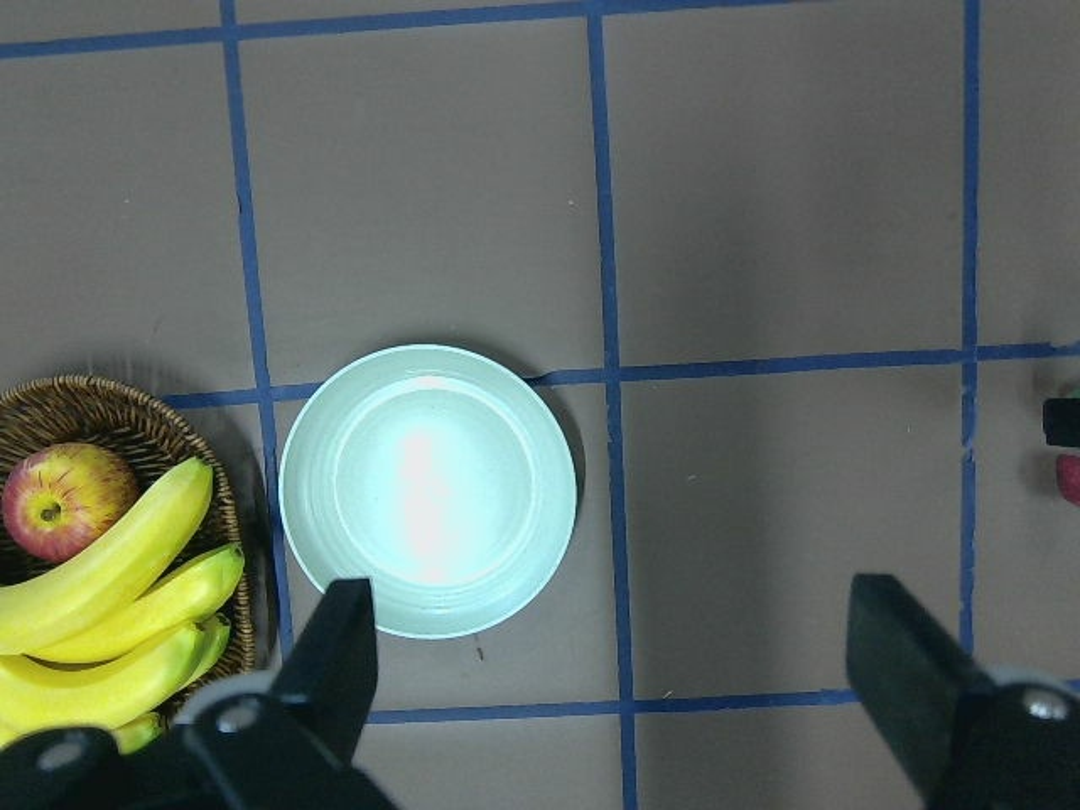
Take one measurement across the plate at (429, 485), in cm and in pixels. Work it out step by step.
Actual span ≈ 19.8 cm
Edges: (302, 408), (554, 569)
Span in the image = √((554 − 302)² + (569 − 408)²) = 299 px
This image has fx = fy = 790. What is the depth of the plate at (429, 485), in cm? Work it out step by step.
Distance = focal length × actual span / span in the image = 790 × 19.8 / 299 = 52.3 cm
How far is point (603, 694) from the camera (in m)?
0.560
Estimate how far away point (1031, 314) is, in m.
0.525
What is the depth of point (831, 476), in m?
0.540
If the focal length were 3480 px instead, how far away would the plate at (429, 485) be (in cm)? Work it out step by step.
Distance = focal length × actual span / span in the image = 3480 × 19.8 / 299 = 230.4 cm
